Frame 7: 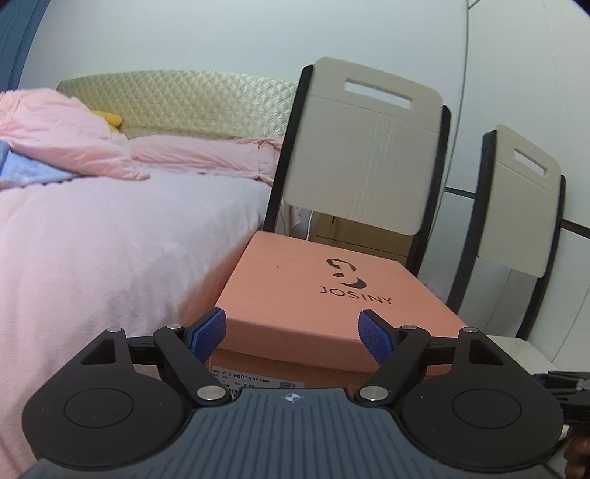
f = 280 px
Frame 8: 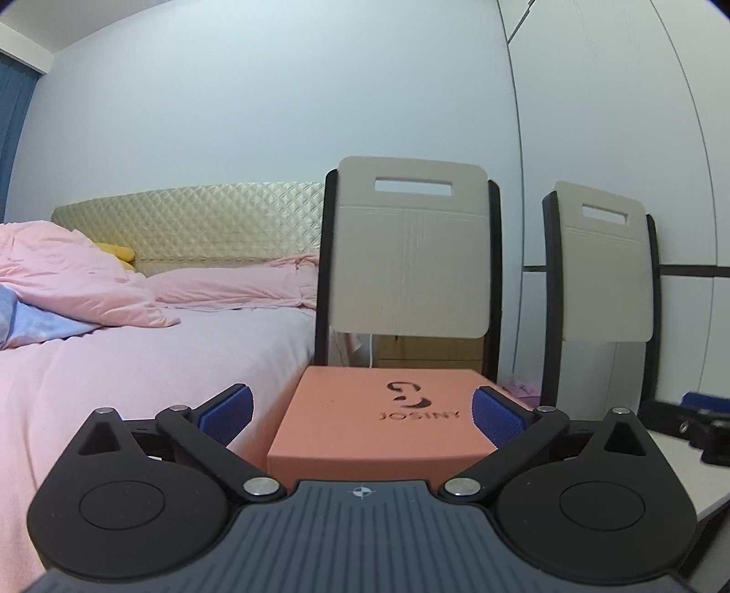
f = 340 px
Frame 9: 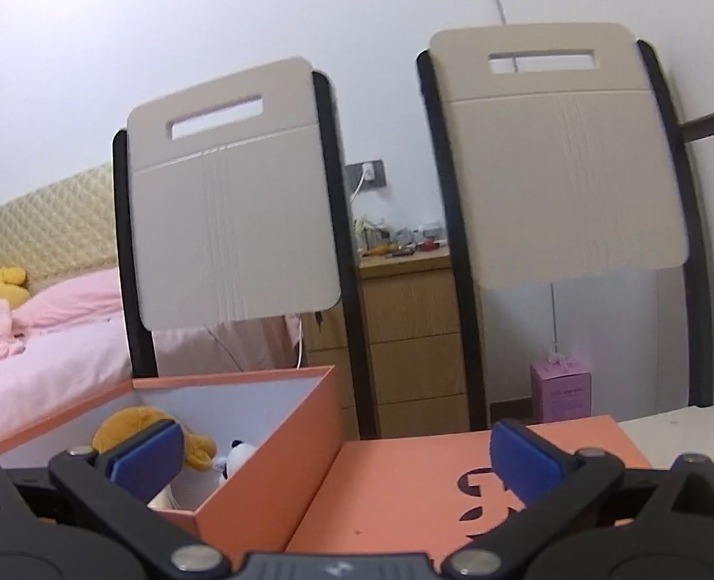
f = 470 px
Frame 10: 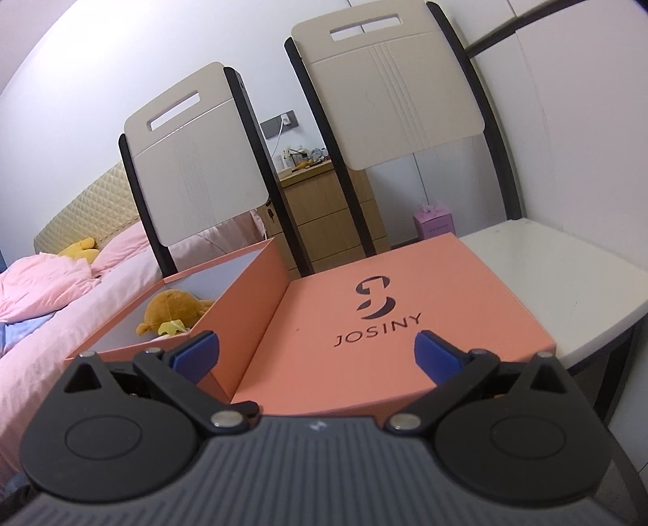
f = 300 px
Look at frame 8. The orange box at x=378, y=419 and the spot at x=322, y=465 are 0.109 m apart.
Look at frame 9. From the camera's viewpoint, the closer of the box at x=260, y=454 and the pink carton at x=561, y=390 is the box.
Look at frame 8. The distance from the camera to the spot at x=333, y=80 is 1.423 m.
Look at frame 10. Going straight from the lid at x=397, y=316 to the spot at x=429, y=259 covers 0.146 m.
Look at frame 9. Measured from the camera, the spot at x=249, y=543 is 0.268 m away.
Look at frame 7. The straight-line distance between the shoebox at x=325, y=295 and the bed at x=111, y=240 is 0.230 m.
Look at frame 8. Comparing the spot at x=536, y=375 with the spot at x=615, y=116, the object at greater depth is the spot at x=536, y=375.
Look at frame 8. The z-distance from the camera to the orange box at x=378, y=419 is 0.358 m.
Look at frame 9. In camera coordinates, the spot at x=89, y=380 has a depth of 0.543 m.
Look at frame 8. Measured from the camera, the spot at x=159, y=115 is 1.425 m away.
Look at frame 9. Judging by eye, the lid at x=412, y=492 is 0.381 m from the camera.
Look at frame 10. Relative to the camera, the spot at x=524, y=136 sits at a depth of 0.410 m.
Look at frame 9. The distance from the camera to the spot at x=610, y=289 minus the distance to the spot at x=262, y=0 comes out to -0.458 m.
